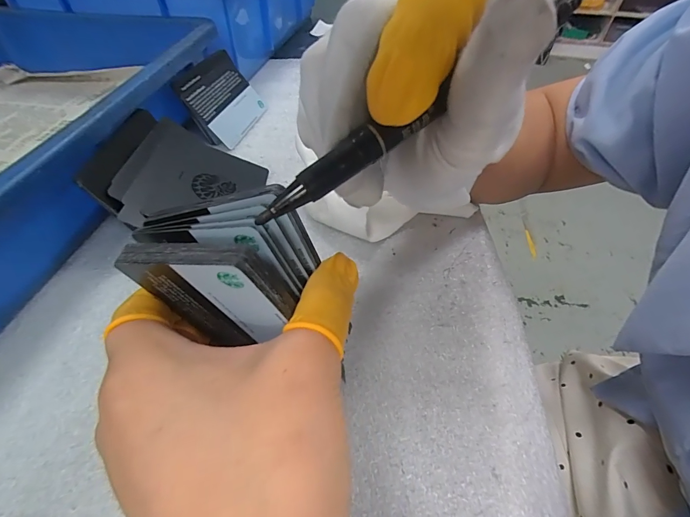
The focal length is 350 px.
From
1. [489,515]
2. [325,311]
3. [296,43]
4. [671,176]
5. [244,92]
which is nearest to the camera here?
[325,311]

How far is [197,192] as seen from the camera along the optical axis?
234 millimetres

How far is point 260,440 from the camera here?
0.277 feet

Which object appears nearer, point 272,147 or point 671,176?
point 671,176

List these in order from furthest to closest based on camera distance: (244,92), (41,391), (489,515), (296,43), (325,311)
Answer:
(296,43)
(244,92)
(41,391)
(489,515)
(325,311)

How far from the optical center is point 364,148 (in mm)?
103

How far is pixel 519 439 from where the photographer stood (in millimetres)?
157

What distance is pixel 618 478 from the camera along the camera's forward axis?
0.781 ft

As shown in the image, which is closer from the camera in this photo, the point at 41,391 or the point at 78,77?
the point at 41,391

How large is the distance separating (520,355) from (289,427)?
14.6 cm

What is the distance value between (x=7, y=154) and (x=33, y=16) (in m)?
0.160

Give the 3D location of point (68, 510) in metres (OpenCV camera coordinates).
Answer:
(-0.104, 0.095, 0.132)

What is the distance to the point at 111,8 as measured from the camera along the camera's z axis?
322mm

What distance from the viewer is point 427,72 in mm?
91

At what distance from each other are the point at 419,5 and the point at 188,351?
11.3 centimetres

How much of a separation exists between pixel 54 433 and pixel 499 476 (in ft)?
0.619

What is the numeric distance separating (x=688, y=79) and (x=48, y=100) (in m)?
0.488

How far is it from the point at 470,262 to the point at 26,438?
0.787 ft

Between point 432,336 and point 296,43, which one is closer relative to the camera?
point 432,336

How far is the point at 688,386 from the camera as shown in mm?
187

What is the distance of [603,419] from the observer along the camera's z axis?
10.69 inches

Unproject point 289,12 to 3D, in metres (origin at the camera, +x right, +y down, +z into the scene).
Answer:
(-0.086, -0.381, 0.543)

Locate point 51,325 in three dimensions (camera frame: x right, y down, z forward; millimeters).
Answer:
(-153, 35, 183)
